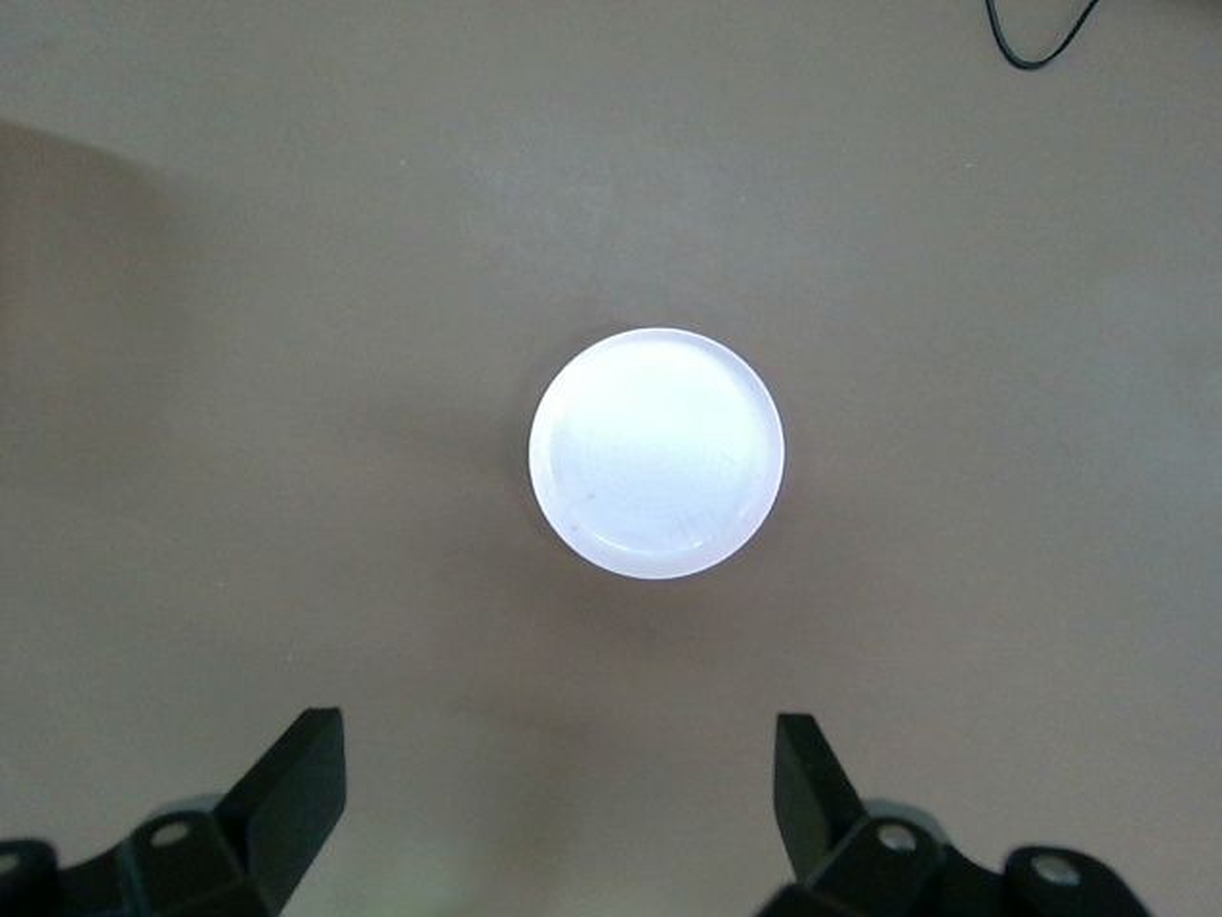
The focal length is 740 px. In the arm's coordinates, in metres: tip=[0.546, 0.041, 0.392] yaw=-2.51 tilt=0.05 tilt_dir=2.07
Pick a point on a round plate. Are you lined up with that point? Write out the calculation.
Round plate: pixel (655, 434)
Where the gripper would land: (599, 456)
Error right in the image: about 0.042 m
Error up in the image: about 0.015 m
Image right, in the arm's axes = (cos(yaw), sin(yaw)) = (cos(-2.51), sin(-2.51)) = (-0.807, -0.590)
Image up, in the arm's axes = (-sin(yaw), cos(yaw)) = (0.590, -0.807)
Move = error right * image right + error up * image up = 0.042 * (-0.807, -0.590) + 0.015 * (0.590, -0.807) = (-0.025, -0.037) m
Target = tip + move = (0.546, 0.041) + (-0.025, -0.037) = (0.521, 0.004) m
Length of the move = sqrt((-0.025)^2 + (-0.037)^2) = 0.045 m
Lined up (within 0.02 m)? 0.045 >= 0.02, so no
